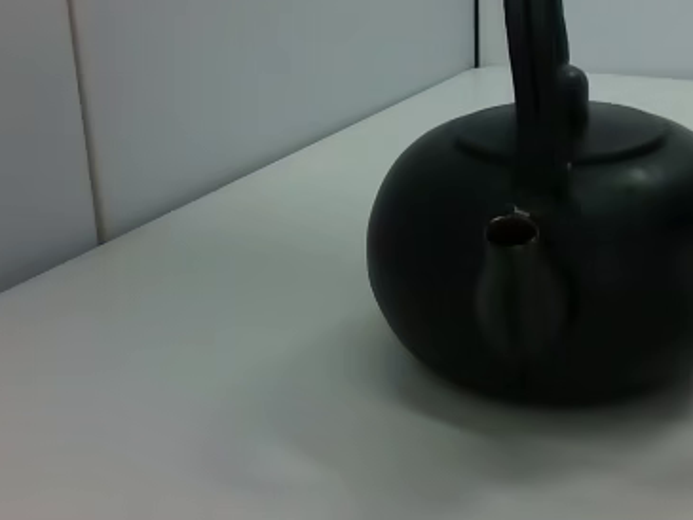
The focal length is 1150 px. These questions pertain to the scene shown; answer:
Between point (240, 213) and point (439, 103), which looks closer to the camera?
point (240, 213)

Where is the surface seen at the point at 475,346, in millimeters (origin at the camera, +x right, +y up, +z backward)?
(42, -28, -375)

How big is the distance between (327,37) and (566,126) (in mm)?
357

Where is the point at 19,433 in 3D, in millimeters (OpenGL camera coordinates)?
(-112, -60, -400)

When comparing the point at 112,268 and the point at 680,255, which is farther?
the point at 112,268

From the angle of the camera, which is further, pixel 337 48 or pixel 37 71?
pixel 337 48

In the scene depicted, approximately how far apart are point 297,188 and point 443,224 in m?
0.26

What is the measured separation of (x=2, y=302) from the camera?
19.89 inches

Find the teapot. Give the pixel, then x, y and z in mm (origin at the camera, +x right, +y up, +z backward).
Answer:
(566, 262), at (66, -1, -348)

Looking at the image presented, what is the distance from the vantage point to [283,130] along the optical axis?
67.3cm

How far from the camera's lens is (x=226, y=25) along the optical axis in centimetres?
61.1

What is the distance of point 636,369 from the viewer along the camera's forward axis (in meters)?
0.37

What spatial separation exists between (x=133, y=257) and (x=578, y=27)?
0.41m

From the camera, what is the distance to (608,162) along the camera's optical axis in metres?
0.36

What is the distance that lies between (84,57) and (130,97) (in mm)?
36

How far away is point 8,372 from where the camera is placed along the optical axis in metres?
0.44

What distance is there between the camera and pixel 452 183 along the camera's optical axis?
0.37m

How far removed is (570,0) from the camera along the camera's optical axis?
31.59 inches
